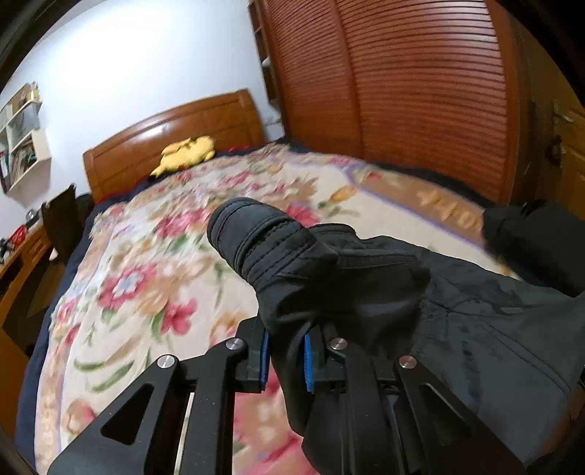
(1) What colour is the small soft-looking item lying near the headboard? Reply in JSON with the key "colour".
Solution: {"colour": "yellow"}
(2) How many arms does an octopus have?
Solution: An octopus has eight arms.
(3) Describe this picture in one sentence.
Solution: Black gripper fingers hold up a dark piece of fabric over a bed with a floral cover in a bedroom with a wooden headboard.
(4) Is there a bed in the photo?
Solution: Yes, there is a bed.
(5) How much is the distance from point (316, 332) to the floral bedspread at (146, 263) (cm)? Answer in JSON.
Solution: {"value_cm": 62.8}
